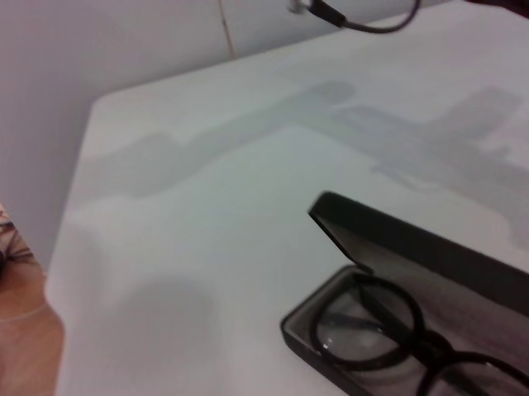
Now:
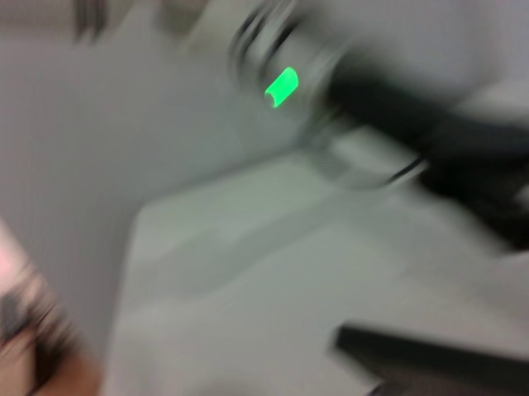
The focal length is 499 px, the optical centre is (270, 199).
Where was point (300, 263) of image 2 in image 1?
[273, 157]
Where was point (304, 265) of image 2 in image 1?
[278, 159]
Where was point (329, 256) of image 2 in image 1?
[304, 151]
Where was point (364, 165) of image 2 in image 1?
[347, 63]
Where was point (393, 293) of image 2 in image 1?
[368, 190]
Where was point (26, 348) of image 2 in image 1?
out of view
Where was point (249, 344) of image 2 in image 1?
[216, 232]
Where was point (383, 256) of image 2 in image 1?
[360, 154]
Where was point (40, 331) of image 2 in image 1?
out of view
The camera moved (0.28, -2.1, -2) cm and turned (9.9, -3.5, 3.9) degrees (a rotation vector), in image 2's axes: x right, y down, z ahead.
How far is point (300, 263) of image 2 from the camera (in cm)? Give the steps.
Same point in image 1: (273, 157)
Lens distortion: small
Without the rotation = (273, 157) rotated by (-9.9, 3.5, -3.9) degrees = (304, 242)
Disparity in y = 242 - 263 = -21 px
Pixels from centre = 242 - 199 = 43 px
Depth = (focal length × move down - pixels from centre × move ahead) / disparity = (499 × (-2.1) - 43 × (-2)) / (-21) = (-1047.9 - (-86)) / (-21) = -961.9 / (-21) = 45.8 cm
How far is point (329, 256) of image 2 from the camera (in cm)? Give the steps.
Same point in image 1: (304, 151)
Lens distortion: small
Without the rotation = (304, 151) rotated by (-9.9, 3.5, -3.9) degrees = (334, 234)
Disparity in y = 234 - 256 = -22 px
Pixels from centre = 234 - 199 = 35 px
Depth = (focal length × move down - pixels from centre × move ahead) / disparity = (499 × (-2.1) - 35 × (-2)) / (-22) = (-1047.9 - (-70)) / (-22) = -977.9 / (-22) = 44.4 cm
